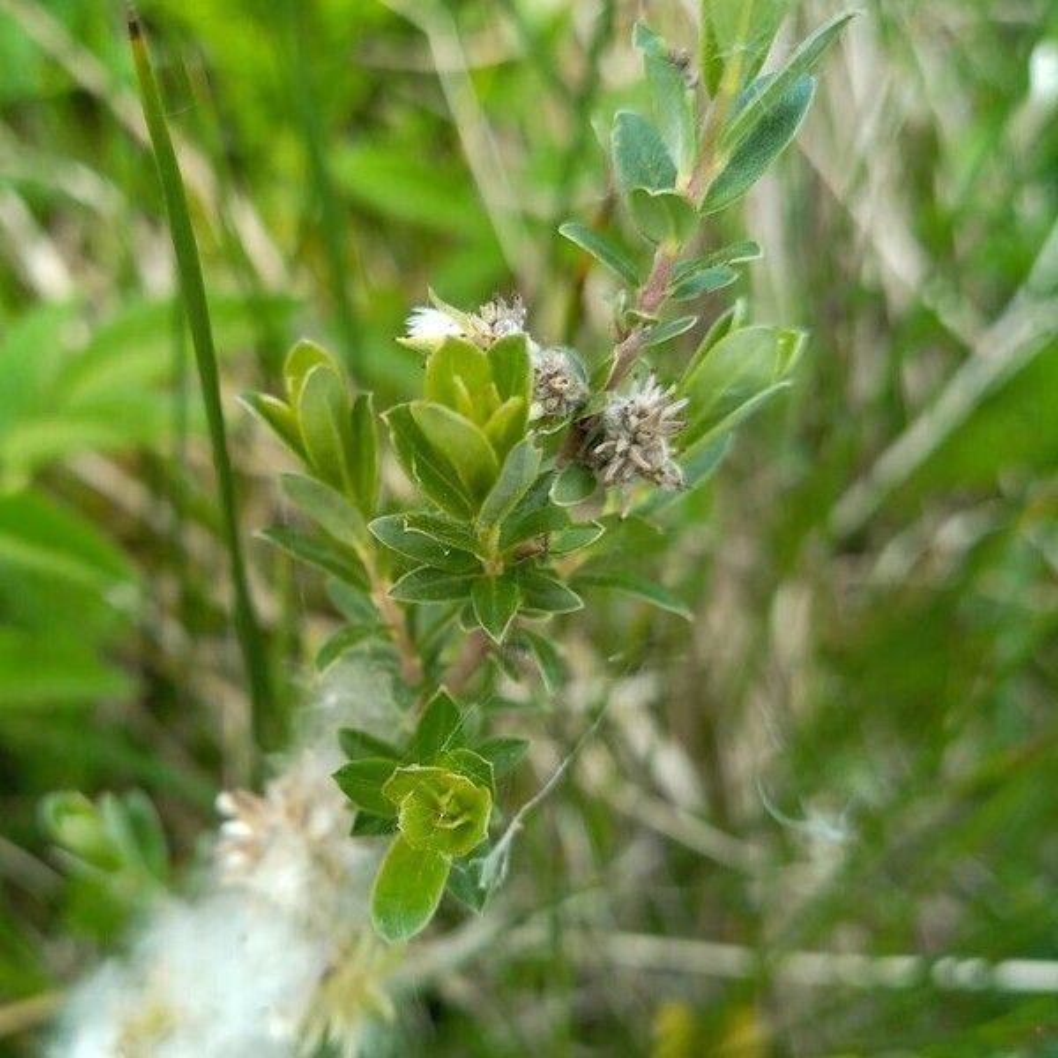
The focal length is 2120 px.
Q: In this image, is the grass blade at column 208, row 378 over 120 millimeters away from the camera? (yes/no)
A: yes
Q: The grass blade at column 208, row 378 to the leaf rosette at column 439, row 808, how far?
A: roughly 51 millimeters
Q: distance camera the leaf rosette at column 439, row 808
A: The depth is 179 millimeters.
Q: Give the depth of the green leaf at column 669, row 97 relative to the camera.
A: I'd estimate 173 millimeters.
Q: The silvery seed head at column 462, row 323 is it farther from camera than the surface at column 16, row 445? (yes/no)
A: no
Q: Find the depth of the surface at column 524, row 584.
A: Somewhere near 181 millimeters.
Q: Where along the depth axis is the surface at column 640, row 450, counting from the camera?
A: Roughly 168 millimeters.
